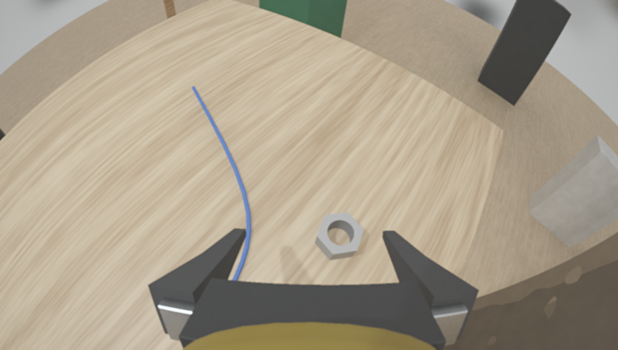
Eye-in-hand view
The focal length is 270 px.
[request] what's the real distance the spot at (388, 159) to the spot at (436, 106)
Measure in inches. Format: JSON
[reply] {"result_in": 5.0}
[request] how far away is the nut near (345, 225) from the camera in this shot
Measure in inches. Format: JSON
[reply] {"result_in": 8.5}
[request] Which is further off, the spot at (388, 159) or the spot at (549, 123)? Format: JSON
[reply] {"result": "spot at (549, 123)"}
